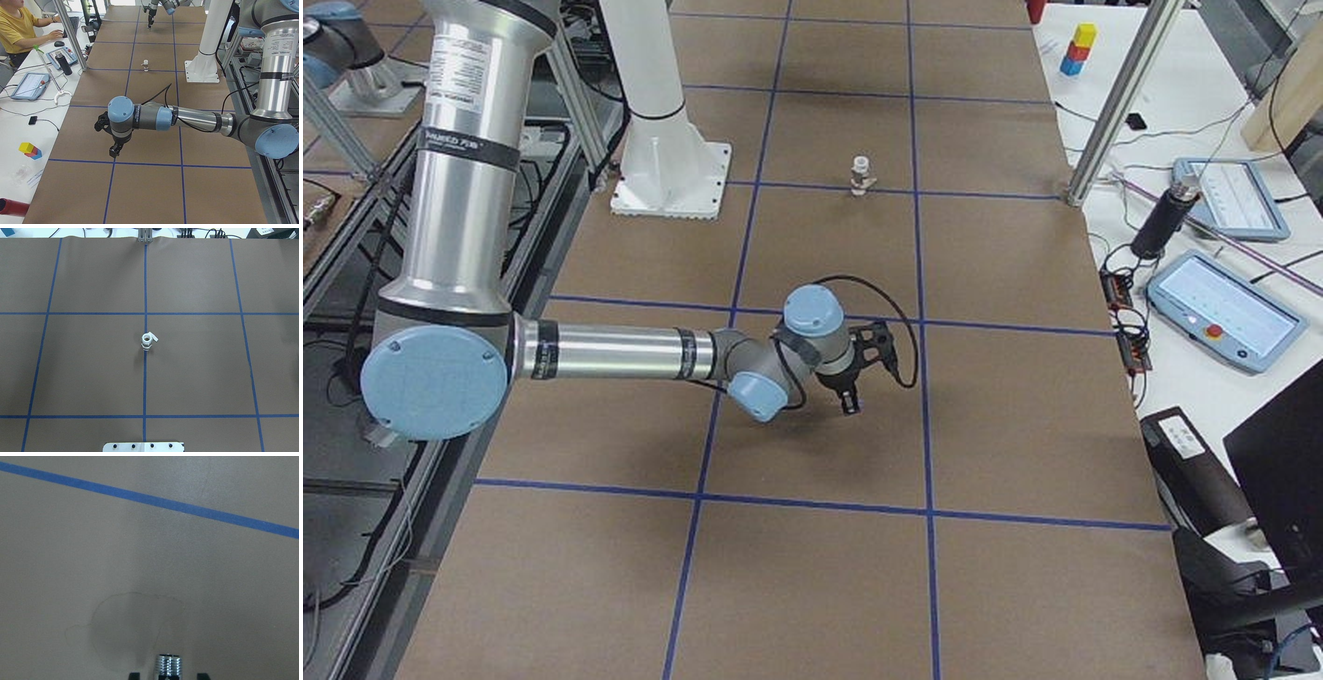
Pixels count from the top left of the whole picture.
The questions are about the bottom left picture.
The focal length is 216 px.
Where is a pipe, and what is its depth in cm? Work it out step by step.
Position in the image: (169, 665)
Edges: (154, 667), (181, 667)
Apparent span = 181 - 154 = 27 px
Actual span ~ 2.4 cm
Depth = focal length * actual span / apparent span = 216 * 2.4 / 27 = 19.2 cm
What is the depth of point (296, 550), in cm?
21.1
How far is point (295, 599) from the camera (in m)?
0.201
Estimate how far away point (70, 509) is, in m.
0.229
